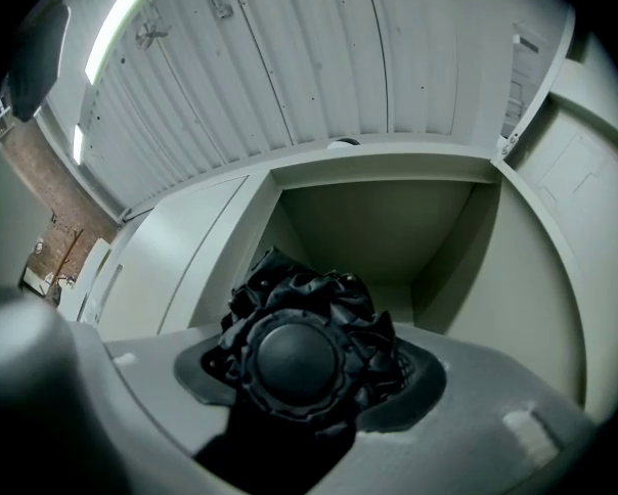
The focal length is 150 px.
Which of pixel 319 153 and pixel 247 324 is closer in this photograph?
pixel 247 324

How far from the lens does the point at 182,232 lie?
13.3 cm

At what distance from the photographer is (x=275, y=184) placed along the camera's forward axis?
16.5cm

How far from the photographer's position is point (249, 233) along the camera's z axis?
12.9cm

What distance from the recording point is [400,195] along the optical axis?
149 mm

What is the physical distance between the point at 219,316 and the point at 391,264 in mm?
313

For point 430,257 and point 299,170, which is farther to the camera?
point 430,257

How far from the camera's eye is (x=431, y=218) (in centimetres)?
16.6

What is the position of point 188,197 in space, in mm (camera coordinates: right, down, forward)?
(-180, -74, 191)

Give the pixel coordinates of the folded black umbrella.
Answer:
(297, 344)

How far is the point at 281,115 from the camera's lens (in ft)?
2.886

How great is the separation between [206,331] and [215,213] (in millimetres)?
108

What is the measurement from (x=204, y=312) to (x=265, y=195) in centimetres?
11.8

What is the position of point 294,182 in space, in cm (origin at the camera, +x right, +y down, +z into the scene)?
(-1.6, -7.1, 16.1)

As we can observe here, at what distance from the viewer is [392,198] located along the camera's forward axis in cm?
15.5

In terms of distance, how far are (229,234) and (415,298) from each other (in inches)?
17.22

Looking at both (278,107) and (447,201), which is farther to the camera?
(278,107)

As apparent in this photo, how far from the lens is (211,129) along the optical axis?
98.0cm
